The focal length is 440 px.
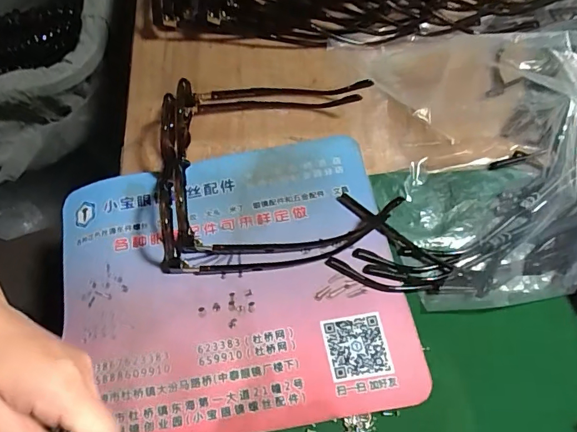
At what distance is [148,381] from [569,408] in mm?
257

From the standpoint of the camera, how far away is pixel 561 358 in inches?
11.14

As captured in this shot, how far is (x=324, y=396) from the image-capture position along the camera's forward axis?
263 millimetres

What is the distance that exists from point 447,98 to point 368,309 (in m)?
0.193

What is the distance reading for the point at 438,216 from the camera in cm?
32.3

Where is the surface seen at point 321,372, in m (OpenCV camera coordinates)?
(0.020, 0.098, 0.271)

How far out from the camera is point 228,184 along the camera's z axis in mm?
333

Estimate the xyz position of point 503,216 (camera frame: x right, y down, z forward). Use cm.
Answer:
(15.2, 0.1, 31.9)

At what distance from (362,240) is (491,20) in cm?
23.2

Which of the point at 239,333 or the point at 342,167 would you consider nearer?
the point at 239,333

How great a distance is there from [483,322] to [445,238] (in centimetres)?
6.2

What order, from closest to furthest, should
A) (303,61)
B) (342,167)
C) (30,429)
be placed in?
(30,429), (342,167), (303,61)

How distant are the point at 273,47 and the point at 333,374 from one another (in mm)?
283

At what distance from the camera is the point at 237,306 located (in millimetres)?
292

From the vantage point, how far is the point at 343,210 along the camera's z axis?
0.323 metres

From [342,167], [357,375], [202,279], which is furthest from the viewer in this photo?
[342,167]

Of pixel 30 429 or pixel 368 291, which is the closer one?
pixel 30 429

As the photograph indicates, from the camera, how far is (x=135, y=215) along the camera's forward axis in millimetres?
321

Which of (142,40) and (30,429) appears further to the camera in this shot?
(142,40)

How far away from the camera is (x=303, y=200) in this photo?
0.328 metres

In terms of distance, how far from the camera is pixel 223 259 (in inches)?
12.14

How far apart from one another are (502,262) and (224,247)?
18.9 cm

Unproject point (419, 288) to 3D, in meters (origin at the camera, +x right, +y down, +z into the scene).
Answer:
(0.087, 0.049, 0.297)
